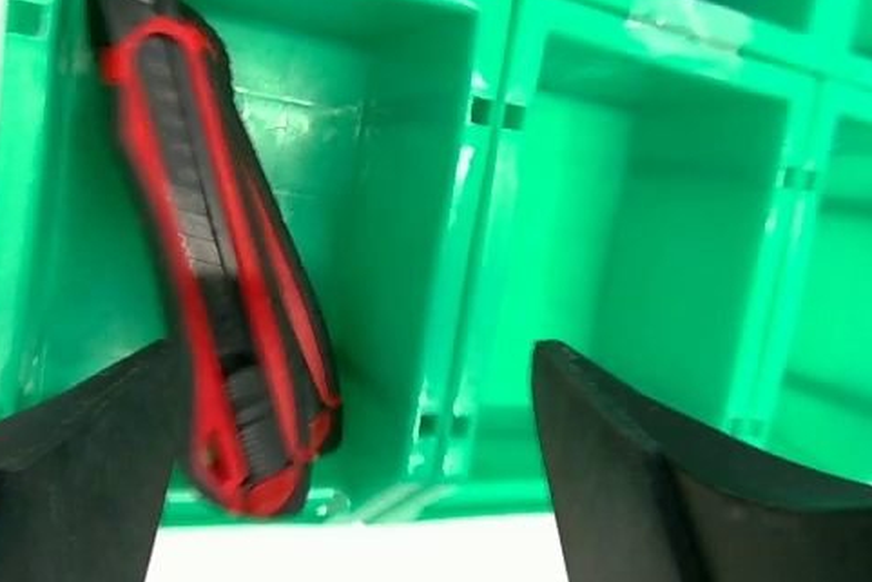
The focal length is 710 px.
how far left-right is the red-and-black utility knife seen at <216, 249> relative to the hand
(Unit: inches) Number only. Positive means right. -1.5
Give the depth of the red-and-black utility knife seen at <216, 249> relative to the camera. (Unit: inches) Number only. 7.4
